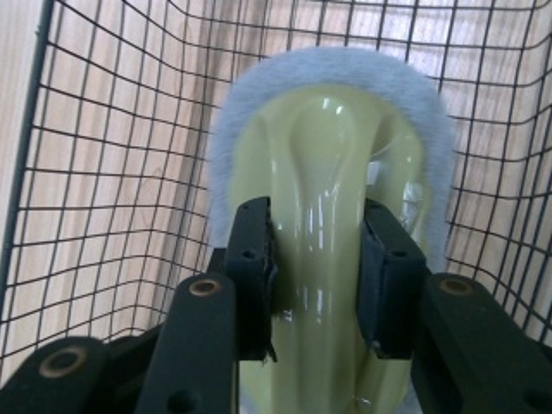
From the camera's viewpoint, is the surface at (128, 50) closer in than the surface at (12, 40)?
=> yes
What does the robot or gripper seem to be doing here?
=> Picking up or placing a scrubber
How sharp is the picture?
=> Slightly soft and grainy
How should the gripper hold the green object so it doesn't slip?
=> Grip it firmly on both sides of the raised ridge, since its surface looks smooth and shiny.
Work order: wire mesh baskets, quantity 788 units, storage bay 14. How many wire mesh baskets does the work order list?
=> The work order lists 788 units.
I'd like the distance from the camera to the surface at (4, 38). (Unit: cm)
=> 23.5
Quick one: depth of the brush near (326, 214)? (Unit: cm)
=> 8.7
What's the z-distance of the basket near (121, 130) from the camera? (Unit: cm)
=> 19.7
